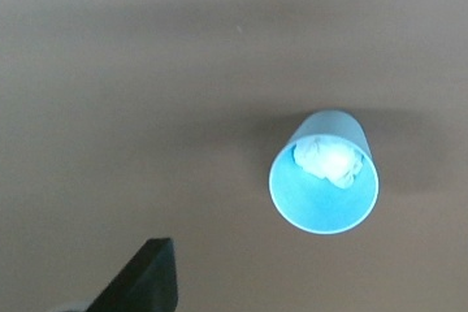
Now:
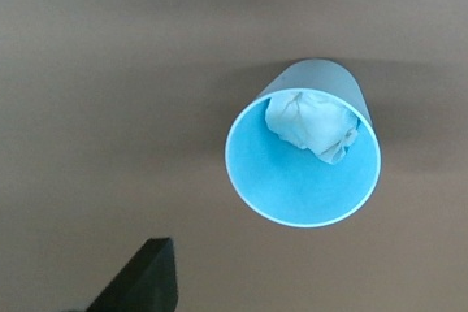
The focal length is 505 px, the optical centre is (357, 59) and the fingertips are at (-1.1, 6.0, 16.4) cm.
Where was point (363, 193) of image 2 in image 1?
[366, 209]
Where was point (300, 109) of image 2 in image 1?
[320, 149]
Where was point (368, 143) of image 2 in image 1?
[370, 172]
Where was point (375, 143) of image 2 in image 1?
[374, 173]
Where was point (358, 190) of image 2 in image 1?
[362, 207]
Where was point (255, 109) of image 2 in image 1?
[287, 150]
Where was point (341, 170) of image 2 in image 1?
[350, 193]
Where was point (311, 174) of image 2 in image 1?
[328, 196]
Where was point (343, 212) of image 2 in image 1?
[351, 223]
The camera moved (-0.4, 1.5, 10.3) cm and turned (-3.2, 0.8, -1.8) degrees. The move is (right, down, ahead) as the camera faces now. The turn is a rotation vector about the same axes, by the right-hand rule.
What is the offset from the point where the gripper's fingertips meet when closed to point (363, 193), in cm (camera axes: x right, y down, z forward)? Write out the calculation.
Match in image 1: (366, 209)
Lens distortion: small, but the point shifts too little to triangulate reliably
Depth by eye ~ 24.5 cm
Right of the camera = (x - centre x) * depth / focal length = (363 - 357) * 24.5 / 505 = 0.3 cm
Down from the camera = (y - centre y) * depth / focal length = (193 - 59) * 24.5 / 505 = 6.5 cm
Offset = (right, down, depth) - fingertips = (0.3, 6.5, 24.5) - (-1.1, 6.0, 16.4) = (1.4, 0.5, 8.1) cm
Between the fingers? no
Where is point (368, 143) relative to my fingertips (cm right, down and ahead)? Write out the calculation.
Match in image 1: (370, 172)
Lens distortion: small
With the camera's turn undone = (370, 172) rotated by (3.2, -0.8, 1.8) degrees = (360, 143)
Disparity in x = 360 - 368 = -8 px, too small to triangulate
Depth by eye ~ 27.7 cm
Right of the camera = (x - centre x) * depth / focal length = (368 - 357) * 27.7 / 505 = 0.6 cm
Down from the camera = (y - centre y) * depth / focal length = (143 - 59) * 27.7 / 505 = 4.6 cm
Offset = (right, down, depth) - fingertips = (0.6, 4.6, 27.7) - (-1.1, 6.0, 16.4) = (1.7, -1.4, 11.3) cm
Between the fingers? no
